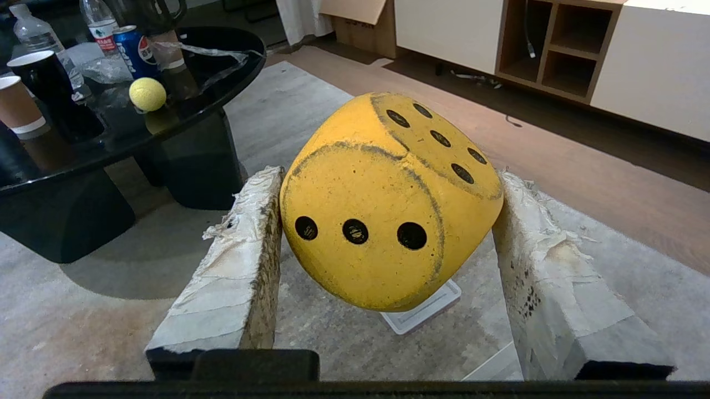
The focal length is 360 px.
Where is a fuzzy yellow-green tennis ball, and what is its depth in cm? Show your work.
Position in the image: (146, 92)
Edge pixels: (135, 105), (159, 82)
Span in the image = sqrt((159 - 135)^2 + (105 - 82)^2) = 33 px
True span: about 6.3 cm
Depth = focal length * true span / span in the image = 360 * 6.3 / 33 = 68.7 cm
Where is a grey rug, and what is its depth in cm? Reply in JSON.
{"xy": [82, 308], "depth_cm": 90.7}
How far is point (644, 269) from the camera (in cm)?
80.4
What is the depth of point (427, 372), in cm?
69.2
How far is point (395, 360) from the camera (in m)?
0.717
